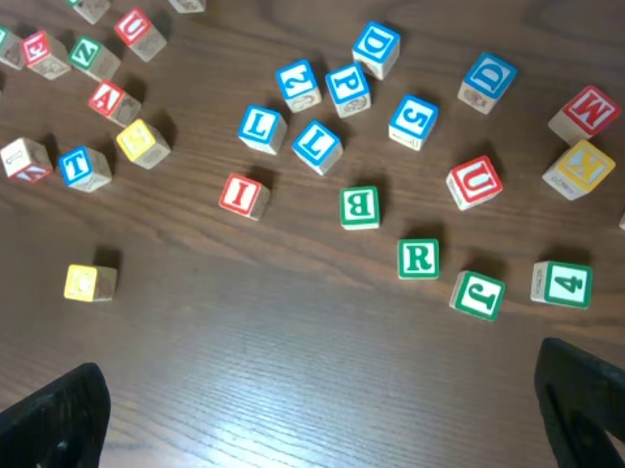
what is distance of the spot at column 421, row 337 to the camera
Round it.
35 cm.
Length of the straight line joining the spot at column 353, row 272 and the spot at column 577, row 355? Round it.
28 cm.
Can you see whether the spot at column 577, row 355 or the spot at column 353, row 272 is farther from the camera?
The spot at column 353, row 272.
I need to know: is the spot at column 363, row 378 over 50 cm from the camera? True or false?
False.
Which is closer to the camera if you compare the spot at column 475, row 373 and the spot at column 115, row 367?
The spot at column 475, row 373.
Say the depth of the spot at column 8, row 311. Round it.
42 cm.
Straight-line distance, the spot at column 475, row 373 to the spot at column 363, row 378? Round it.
9 cm.
